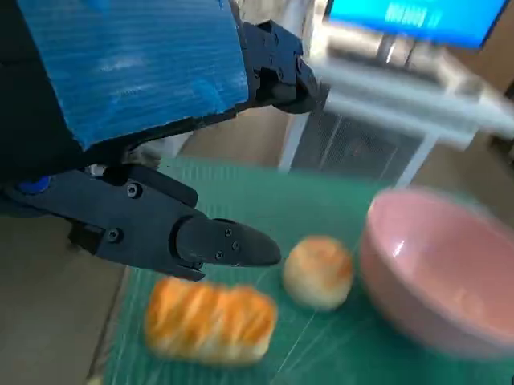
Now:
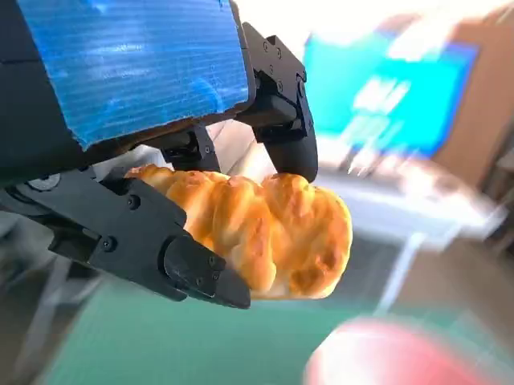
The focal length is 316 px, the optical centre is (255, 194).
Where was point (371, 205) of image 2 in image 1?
[400, 98]
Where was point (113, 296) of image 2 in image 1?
[175, 165]
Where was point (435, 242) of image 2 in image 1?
[457, 136]
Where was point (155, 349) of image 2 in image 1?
[221, 206]
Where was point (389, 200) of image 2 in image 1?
[419, 93]
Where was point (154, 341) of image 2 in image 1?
[219, 201]
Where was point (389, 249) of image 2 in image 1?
[408, 143]
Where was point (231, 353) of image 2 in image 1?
[283, 213]
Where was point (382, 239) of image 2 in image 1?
[404, 132]
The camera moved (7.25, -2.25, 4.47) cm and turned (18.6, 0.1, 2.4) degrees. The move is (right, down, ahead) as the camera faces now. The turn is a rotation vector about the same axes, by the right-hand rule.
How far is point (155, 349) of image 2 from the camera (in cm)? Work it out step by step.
Same point in image 1: (221, 206)
Lens distortion: small
Without the rotation = (221, 206) rotated by (-18.6, -0.1, -2.4) degrees = (221, 315)
Parallax in x = 221 - 155 = 66 px
Pixels from centre = 221 - 255 = -34 px
Depth = (focal length * move right - pixels from centre * move ahead) / parallax = (316 * 7.25 - (-34) * 4.47) / 66 = (2291 - (-151.98)) / 66 = 2442.98 / 66 = 37.0 cm
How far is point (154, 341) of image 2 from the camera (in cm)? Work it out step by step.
Same point in image 1: (219, 201)
Lens distortion: small
Without the rotation = (219, 201) rotated by (-18.6, -0.1, -2.4) degrees = (219, 310)
Parallax in x = 219 - 154 = 65 px
Pixels from centre = 219 - 255 = -36 px
Depth = (focal length * move right - pixels from centre * move ahead) / parallax = (316 * 7.25 - (-36) * 4.47) / 65 = (2291 - (-160.92)) / 65 = 2451.92 / 65 = 37.7 cm
